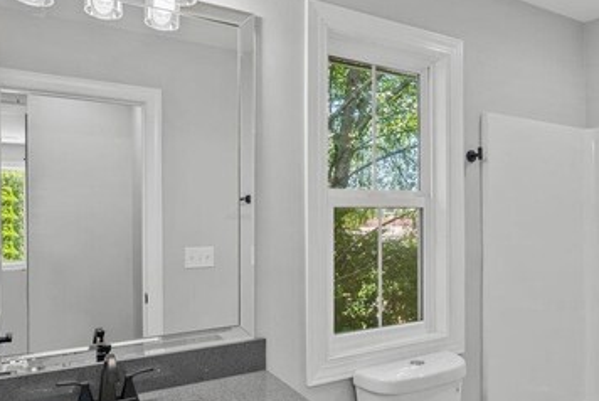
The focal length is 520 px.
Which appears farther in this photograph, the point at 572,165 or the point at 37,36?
the point at 572,165

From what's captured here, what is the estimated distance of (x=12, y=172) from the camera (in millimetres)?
1568

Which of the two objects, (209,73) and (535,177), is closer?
(209,73)

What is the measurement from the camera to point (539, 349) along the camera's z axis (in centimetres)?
234

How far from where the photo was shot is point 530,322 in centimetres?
233

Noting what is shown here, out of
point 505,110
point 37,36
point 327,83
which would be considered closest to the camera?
point 37,36

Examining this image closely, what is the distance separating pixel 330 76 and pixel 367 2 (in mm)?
323

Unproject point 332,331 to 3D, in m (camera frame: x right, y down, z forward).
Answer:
(0.13, 0.50, 1.97)

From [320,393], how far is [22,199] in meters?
1.13

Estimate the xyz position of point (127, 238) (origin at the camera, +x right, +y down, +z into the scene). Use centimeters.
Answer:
(-51, 12, 168)

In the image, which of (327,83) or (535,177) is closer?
(327,83)

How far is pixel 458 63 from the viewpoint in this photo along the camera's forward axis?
221 cm

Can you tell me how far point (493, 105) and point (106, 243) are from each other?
1.73 metres

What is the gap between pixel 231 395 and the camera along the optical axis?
5.15 ft

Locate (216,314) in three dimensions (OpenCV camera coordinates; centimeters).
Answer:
(-27, 38, 178)

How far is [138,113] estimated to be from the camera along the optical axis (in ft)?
5.63

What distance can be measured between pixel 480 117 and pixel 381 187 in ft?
1.93

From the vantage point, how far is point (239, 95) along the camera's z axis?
1818 mm

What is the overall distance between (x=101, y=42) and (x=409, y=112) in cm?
123

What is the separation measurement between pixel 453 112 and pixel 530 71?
2.03ft

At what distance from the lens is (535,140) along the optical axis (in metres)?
2.39

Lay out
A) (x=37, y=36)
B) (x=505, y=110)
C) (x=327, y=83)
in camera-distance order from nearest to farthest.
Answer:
(x=37, y=36)
(x=327, y=83)
(x=505, y=110)

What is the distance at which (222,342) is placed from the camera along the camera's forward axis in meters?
1.74
